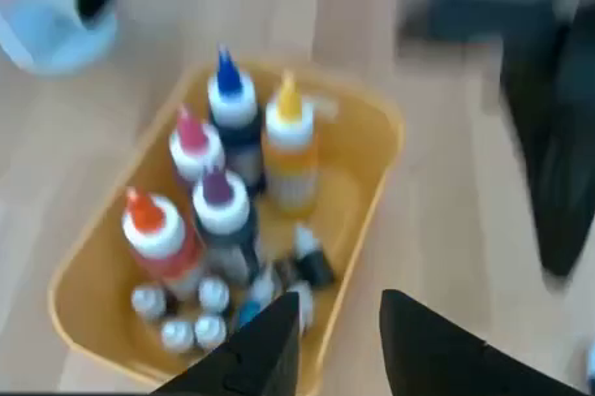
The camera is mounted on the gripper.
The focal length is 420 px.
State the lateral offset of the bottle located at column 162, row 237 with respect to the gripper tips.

left: 80 millimetres

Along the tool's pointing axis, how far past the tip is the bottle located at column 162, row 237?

94 millimetres

